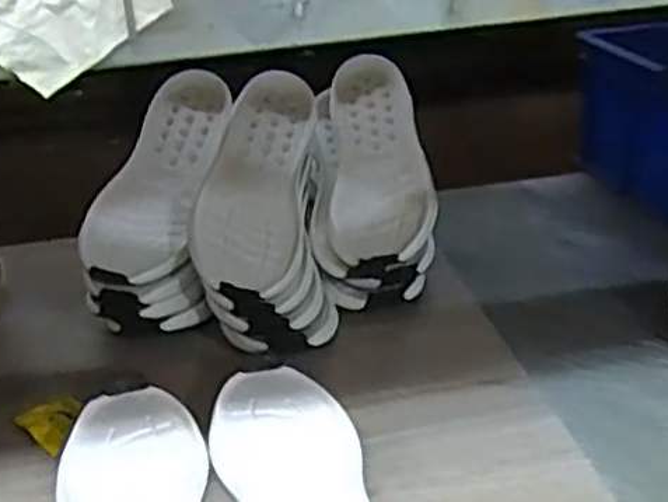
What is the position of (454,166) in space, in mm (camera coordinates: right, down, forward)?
(156, -110, 1158)

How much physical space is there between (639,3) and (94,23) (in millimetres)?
230

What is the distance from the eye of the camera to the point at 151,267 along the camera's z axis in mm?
823

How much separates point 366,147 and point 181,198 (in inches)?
7.77

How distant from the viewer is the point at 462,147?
3.790ft

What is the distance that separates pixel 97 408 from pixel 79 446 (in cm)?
3.8

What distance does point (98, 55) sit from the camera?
351 millimetres

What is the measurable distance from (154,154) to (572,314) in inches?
17.42

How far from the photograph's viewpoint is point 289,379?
72.8cm

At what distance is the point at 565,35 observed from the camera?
1099mm

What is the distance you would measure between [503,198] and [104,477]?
0.641 meters

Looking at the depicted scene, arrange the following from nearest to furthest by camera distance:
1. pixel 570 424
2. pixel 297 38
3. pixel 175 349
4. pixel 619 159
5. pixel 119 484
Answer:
pixel 297 38 < pixel 119 484 < pixel 570 424 < pixel 175 349 < pixel 619 159

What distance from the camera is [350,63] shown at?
38.20 inches

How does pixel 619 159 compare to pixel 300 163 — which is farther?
pixel 619 159

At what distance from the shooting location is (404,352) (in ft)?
2.606

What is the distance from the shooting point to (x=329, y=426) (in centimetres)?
68.8

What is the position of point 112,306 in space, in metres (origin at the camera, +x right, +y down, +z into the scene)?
(-0.201, 0.050, 0.805)

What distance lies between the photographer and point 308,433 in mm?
681

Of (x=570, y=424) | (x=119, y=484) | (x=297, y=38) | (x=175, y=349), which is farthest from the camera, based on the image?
(x=175, y=349)

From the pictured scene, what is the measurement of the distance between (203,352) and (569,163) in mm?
577

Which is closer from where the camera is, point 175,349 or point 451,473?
point 451,473

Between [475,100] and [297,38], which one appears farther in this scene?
[475,100]

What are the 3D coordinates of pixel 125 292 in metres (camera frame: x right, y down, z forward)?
(-0.186, 0.037, 0.788)
